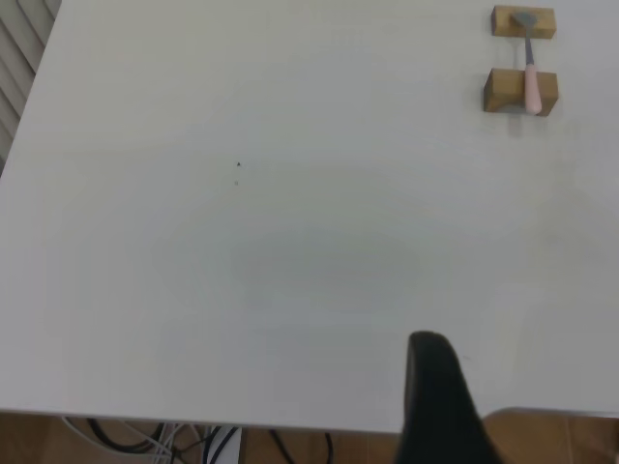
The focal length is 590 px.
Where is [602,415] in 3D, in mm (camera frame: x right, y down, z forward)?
(224, 138, 468)

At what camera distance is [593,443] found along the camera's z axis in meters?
1.223

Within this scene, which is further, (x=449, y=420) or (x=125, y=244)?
(x=125, y=244)

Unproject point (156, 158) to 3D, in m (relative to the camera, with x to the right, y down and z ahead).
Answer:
(-0.156, -0.079, 0.580)

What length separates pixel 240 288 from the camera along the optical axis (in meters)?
0.518

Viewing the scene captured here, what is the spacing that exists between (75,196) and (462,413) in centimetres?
53.5

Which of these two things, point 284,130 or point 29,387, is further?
point 284,130

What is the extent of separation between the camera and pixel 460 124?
0.592 meters

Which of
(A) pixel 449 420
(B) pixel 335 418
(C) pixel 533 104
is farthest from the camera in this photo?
(C) pixel 533 104

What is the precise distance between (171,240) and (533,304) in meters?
0.322

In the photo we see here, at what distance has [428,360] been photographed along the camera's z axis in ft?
0.359

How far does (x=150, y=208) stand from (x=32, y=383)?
0.179m

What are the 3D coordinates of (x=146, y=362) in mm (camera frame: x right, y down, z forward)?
(-139, 102, 490)

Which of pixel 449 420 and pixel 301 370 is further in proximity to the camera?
pixel 301 370

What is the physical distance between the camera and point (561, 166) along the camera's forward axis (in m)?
0.568

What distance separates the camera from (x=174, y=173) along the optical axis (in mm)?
572

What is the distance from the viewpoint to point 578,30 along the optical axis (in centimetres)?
64.4

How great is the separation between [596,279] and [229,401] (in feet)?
1.075

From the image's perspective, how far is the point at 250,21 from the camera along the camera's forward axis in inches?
25.89

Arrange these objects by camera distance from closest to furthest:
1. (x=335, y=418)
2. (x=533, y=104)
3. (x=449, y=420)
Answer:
1. (x=449, y=420)
2. (x=335, y=418)
3. (x=533, y=104)

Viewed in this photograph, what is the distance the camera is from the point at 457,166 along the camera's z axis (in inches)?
22.45

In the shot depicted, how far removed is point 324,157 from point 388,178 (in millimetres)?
66

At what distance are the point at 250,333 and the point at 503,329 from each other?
212 millimetres
